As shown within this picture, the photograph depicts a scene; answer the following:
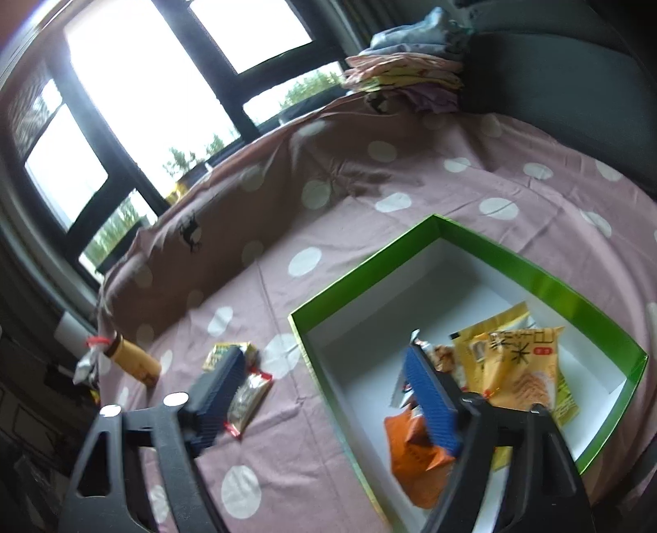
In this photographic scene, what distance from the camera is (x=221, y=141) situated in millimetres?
1062

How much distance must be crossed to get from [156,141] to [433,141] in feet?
3.976

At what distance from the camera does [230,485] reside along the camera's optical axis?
8.23 inches

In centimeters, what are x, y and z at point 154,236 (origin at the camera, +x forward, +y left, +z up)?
(56.4, 46.4, 12.0)

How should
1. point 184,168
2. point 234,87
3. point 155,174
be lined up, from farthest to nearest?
1. point 184,168
2. point 155,174
3. point 234,87

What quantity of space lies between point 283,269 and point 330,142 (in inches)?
12.47

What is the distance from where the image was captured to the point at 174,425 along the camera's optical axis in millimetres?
54

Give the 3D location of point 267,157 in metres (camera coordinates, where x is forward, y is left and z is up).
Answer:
(0.552, 0.144, 0.298)

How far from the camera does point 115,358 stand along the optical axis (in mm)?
366

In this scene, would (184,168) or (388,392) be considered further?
(184,168)

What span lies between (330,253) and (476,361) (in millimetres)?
304

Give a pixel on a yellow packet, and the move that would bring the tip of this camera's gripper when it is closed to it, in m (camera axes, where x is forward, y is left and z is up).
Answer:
(517, 370), offset (0.006, -0.135, -0.028)

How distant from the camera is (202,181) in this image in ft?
1.907

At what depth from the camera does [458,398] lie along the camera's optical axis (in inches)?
2.70

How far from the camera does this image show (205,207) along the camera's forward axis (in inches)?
21.58

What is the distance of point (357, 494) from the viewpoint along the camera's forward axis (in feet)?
0.523

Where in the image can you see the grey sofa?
(575, 83)

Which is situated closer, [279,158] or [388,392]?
[388,392]

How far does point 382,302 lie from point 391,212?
199 mm

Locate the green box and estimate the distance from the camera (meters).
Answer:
[370,266], 0.262 meters

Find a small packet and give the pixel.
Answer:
(435, 352)

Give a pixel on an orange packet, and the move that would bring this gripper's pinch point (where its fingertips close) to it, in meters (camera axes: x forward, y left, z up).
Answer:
(415,455), offset (-0.004, -0.055, -0.074)
